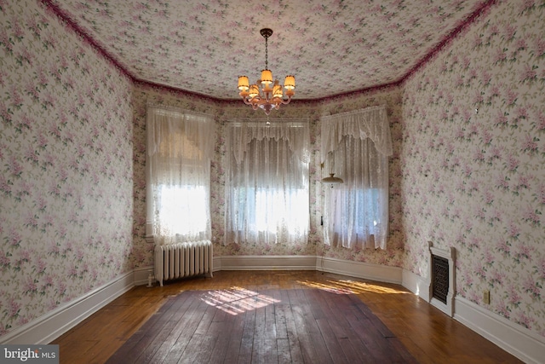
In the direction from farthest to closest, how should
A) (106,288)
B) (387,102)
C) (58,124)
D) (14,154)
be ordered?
(387,102)
(106,288)
(58,124)
(14,154)

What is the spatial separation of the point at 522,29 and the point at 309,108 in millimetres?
3690

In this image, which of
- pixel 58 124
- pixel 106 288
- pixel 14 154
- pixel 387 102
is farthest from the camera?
pixel 387 102

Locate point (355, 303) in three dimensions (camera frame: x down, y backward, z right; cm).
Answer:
(158, -424, 108)

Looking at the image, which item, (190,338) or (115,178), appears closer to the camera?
(190,338)

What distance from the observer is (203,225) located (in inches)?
227

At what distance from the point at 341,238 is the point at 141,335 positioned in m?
3.54

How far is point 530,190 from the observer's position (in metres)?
2.70

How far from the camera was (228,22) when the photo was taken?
3471 millimetres

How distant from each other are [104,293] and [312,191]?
3.71 m

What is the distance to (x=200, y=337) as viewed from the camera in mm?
3236

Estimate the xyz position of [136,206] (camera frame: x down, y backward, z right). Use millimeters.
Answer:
(389, -5156, -2142)

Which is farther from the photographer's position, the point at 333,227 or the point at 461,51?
the point at 333,227

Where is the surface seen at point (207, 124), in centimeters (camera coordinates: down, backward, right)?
(-104, -588, -117)

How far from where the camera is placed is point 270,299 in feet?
14.4

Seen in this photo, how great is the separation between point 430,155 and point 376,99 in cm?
159

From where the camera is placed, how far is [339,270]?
231 inches

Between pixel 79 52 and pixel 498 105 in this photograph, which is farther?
pixel 79 52

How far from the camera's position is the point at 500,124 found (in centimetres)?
305

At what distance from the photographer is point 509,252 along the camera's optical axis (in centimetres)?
293

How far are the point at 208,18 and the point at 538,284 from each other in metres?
3.85

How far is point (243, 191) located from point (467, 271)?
3.75 meters

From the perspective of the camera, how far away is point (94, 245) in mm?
4008
